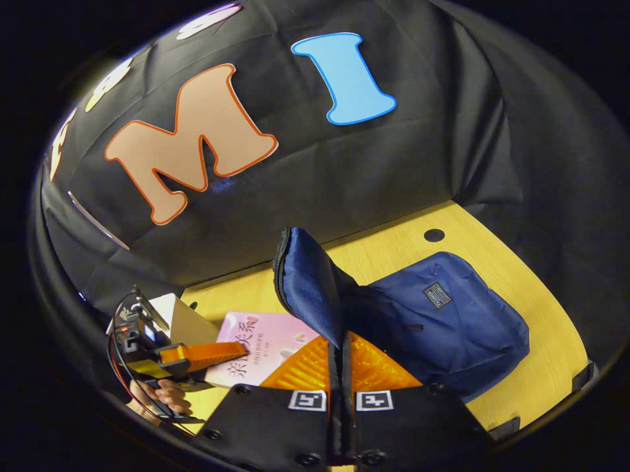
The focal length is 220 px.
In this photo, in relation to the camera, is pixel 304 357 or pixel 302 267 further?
pixel 302 267

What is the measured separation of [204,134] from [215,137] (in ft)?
0.081

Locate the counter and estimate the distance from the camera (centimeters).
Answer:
(512,263), 26.9 centimeters

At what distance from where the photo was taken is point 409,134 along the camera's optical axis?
0.358 m

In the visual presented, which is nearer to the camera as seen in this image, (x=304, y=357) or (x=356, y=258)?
(x=304, y=357)

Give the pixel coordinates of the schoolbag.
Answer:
(447, 322)

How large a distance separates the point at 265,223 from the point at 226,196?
10.9 cm

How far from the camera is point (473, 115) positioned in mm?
311

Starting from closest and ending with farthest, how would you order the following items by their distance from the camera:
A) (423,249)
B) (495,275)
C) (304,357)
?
(304,357)
(495,275)
(423,249)

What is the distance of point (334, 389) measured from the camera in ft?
0.233

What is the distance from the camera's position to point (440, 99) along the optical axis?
30.4 cm

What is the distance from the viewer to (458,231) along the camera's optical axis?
0.409 metres

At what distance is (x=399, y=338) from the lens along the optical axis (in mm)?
245

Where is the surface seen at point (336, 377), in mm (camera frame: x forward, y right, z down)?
(80, 8, 79)

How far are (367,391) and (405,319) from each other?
0.236 metres

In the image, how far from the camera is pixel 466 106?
0.301 meters

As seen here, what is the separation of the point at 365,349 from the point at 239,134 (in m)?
0.396

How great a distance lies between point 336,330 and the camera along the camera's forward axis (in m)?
0.121

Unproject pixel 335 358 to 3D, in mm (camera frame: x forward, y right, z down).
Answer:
(98, 9, 78)
